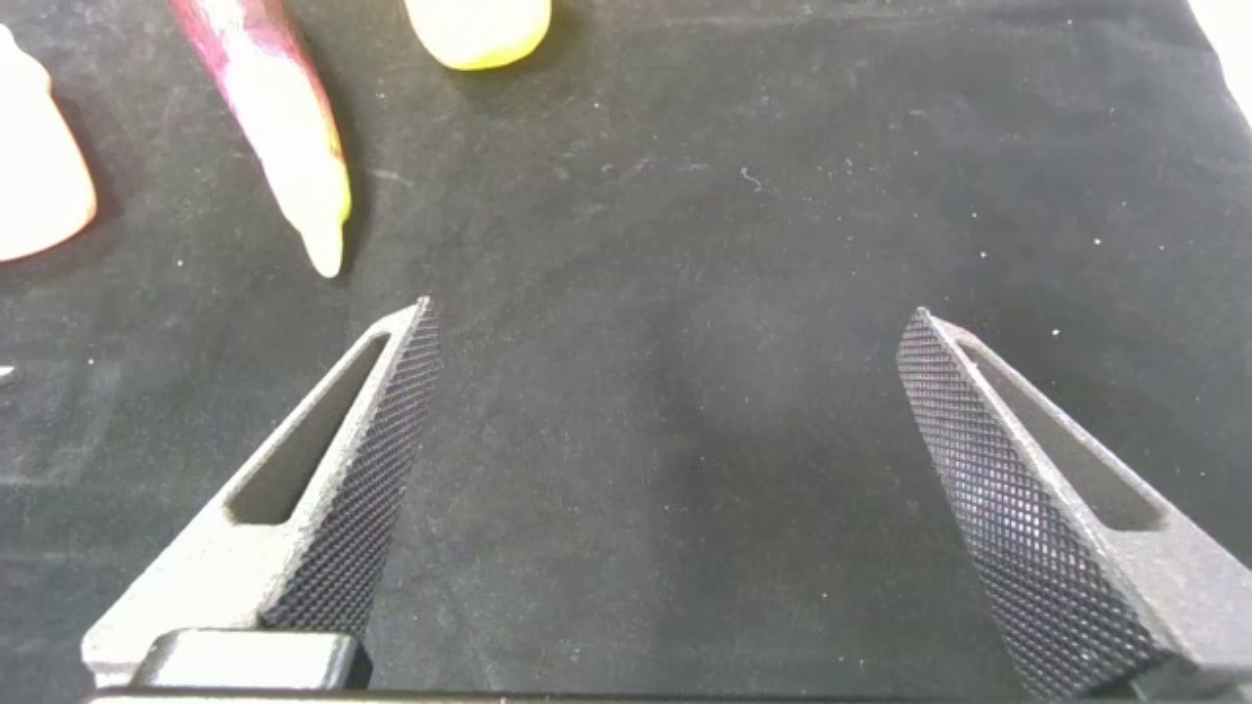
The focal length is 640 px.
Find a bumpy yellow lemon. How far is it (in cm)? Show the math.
Position in the image: (476, 32)
Edges: (419, 35), (542, 35)
Span in the image = 542 - 419 = 123 px
Real span ≈ 5.0 cm
Distance = focal length · real span / span in the image = 640 · 5.0 / 123 = 26.0 cm
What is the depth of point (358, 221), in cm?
25.2
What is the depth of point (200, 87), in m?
0.287
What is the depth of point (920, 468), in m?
0.203
